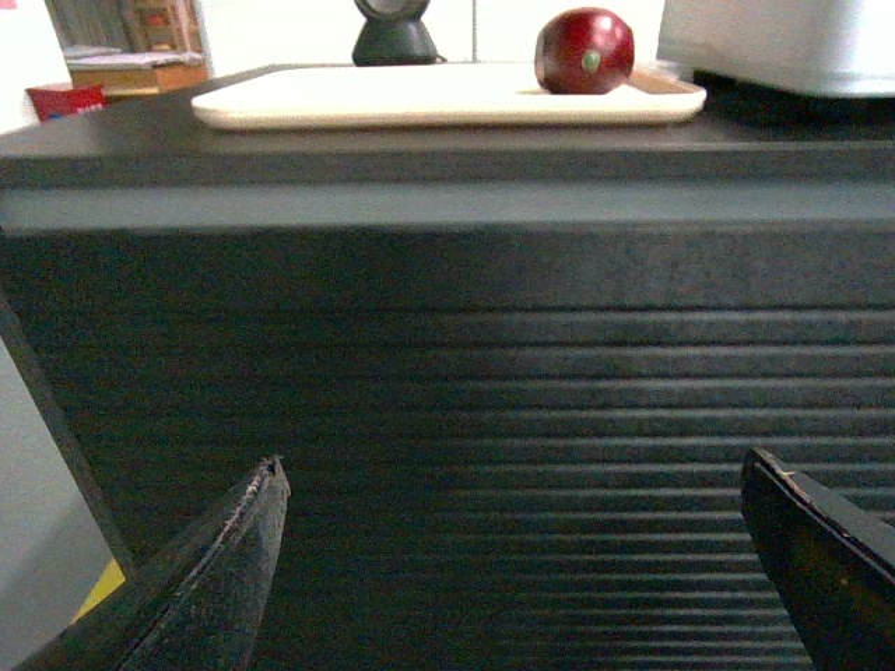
Tool tip moves 10 centimeters along its heading. Still short of the checkout at 449,365 afterwards? Write 1 for yes and 0 for no.
1
The dark red mango at 586,52 closer than 10 centimeters to the fingertips? Write 1 for yes and 0 for no.
0
Tell me which way, left or right, the TCP should go for the checkout at 449,365.
left
